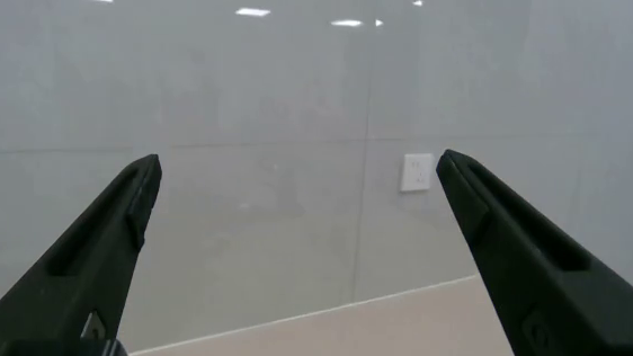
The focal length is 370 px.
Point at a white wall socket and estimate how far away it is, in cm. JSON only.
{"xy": [417, 172], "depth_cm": 91.6}
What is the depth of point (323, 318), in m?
0.859
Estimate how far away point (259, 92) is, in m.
0.703
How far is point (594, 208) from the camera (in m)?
1.190
